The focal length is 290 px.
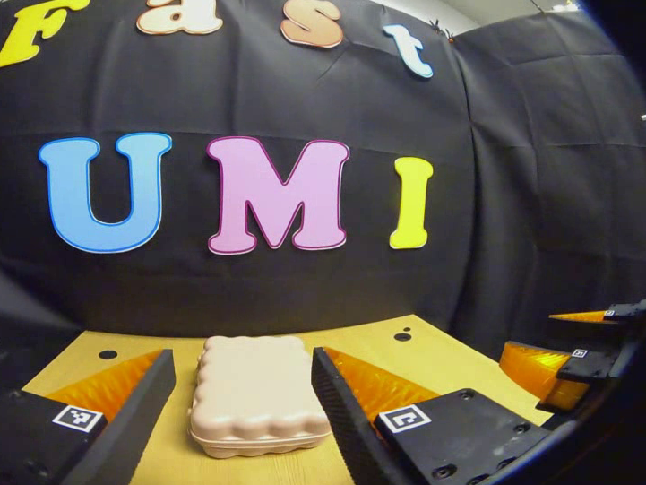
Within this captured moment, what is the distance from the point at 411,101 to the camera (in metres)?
0.809

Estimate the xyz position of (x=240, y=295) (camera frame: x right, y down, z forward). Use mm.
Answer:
(-213, 163, 741)

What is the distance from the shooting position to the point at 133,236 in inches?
22.13

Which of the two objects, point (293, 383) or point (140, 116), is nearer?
point (293, 383)

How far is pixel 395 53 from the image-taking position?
766 mm

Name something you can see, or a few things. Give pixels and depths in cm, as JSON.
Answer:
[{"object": "small pale pink suitcase", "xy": [256, 394], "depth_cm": 38.0}]

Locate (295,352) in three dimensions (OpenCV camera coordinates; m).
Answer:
(-0.044, 0.249, 0.541)

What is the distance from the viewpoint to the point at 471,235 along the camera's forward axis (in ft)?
3.301

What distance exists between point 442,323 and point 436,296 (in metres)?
0.172

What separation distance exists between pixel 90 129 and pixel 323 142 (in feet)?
1.911

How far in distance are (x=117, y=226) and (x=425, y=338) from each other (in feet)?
3.102

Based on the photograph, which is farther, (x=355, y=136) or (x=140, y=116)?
(x=355, y=136)

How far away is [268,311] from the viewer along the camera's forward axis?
0.798m

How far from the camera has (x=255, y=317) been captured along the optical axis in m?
0.797

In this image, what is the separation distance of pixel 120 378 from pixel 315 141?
0.705 metres

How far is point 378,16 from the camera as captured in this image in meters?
0.727

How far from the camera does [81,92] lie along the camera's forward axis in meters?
0.419
